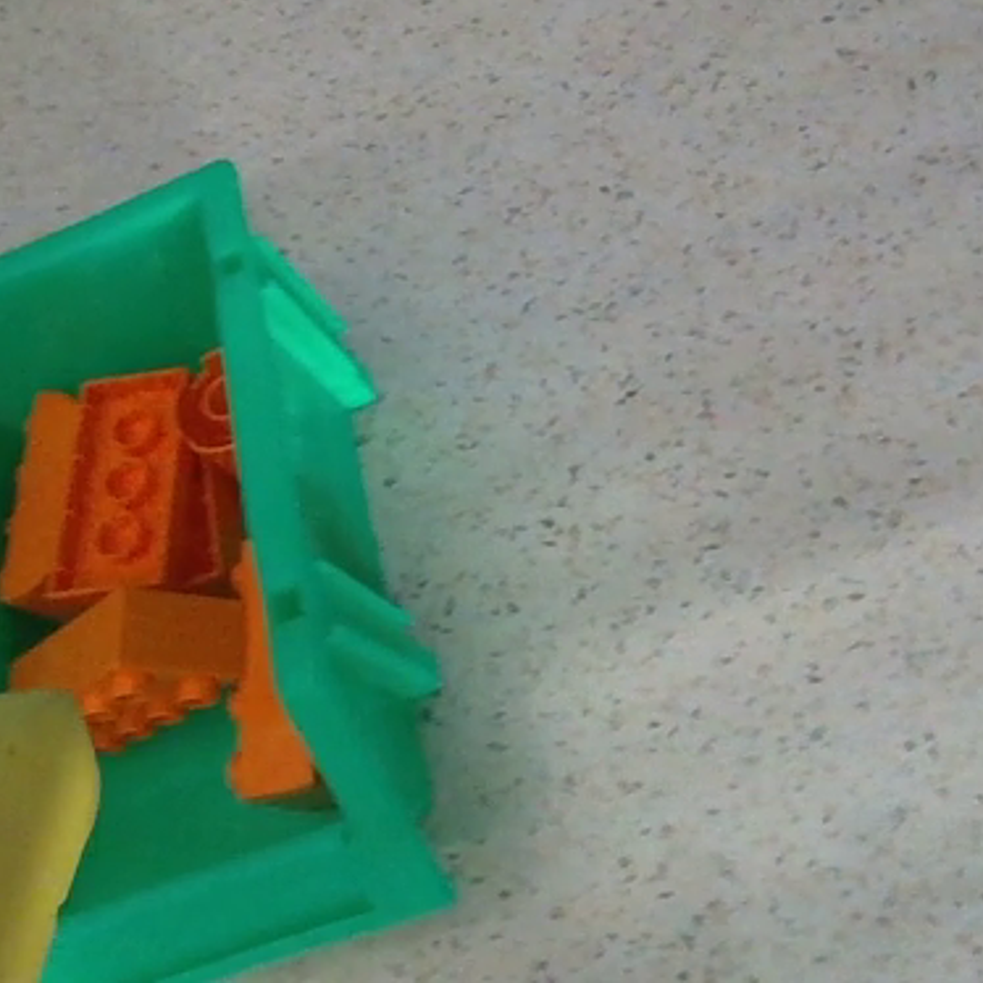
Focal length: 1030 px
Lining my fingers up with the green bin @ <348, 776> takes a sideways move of 5 centimetres left.
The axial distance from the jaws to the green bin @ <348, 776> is 8 centimetres.
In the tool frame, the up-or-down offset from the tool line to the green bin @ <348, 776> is 9 centimetres down.
